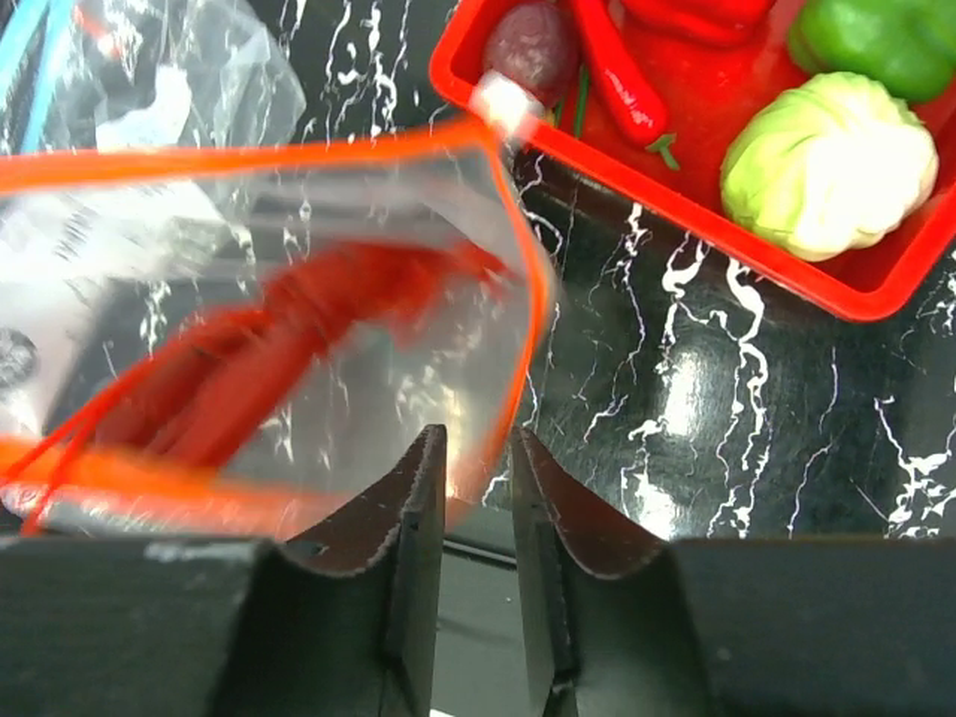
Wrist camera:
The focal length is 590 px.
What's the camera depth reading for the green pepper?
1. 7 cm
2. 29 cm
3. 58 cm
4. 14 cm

2

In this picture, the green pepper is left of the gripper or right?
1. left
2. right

2

